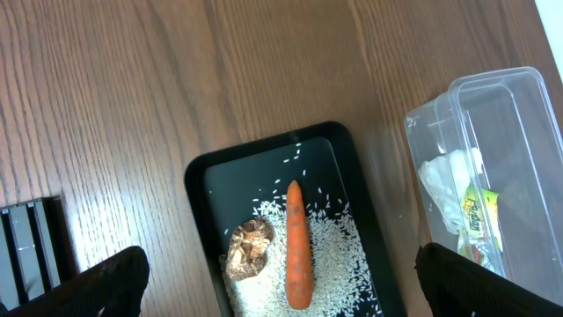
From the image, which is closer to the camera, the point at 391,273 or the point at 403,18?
the point at 391,273

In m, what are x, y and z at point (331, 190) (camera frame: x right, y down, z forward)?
(0.058, 0.039, 0.349)

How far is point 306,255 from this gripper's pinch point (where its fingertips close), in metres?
0.230

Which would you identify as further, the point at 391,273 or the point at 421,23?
the point at 421,23

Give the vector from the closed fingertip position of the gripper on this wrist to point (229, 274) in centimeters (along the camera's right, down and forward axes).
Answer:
(-5.5, 8.4, 19.7)

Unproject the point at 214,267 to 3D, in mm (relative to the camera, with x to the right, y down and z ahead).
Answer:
(-73, 113, 299)

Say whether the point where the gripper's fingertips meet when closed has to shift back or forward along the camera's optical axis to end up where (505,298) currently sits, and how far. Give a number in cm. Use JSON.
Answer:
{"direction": "back", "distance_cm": 3.4}

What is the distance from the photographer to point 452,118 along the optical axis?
30.2 centimetres

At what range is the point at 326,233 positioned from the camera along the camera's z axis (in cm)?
34.1

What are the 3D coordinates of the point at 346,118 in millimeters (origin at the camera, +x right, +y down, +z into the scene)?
(81, -52, 367)

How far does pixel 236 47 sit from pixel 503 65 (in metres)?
0.411

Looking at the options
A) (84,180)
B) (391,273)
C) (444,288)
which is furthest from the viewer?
(391,273)

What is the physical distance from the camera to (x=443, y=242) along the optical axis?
358mm

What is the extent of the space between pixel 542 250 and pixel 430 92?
0.243 meters

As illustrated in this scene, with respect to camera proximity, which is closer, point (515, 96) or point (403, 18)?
point (515, 96)

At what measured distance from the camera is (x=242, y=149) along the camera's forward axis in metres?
0.313

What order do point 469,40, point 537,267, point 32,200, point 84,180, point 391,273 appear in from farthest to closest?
point 469,40 > point 537,267 > point 391,273 > point 84,180 > point 32,200

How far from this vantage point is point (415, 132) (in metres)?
0.371

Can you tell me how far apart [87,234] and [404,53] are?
1.467 ft

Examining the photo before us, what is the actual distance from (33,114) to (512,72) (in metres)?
0.510

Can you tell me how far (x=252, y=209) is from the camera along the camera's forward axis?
1.065 ft

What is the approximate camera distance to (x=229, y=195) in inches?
12.62

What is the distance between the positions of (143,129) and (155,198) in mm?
76

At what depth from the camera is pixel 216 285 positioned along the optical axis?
29.7 centimetres

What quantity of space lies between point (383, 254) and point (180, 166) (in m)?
0.250

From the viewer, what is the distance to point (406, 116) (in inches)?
15.13

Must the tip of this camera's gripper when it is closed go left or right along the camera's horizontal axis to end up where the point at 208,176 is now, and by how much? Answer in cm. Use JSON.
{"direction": "left", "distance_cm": 8.3}
